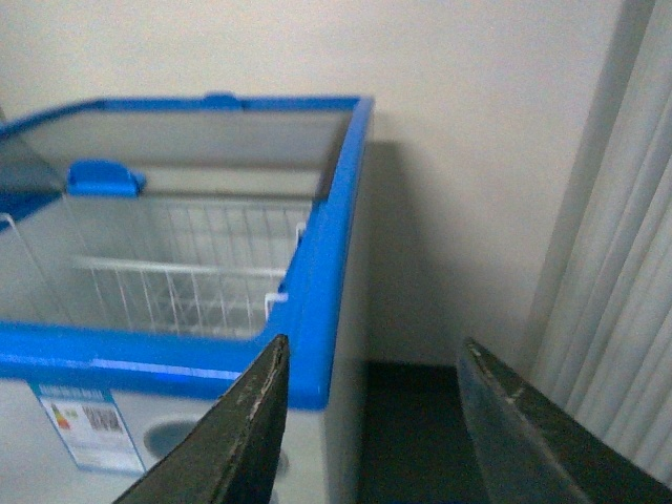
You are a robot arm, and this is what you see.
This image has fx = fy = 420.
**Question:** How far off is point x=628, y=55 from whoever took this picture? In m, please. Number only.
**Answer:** 0.606

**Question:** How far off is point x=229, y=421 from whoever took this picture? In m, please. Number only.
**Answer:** 0.071

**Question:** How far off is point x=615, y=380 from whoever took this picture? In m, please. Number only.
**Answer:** 0.588

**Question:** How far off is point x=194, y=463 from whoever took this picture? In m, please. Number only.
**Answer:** 0.062

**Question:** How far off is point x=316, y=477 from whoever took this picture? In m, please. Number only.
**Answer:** 0.329

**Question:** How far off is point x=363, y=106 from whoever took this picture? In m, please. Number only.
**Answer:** 0.657

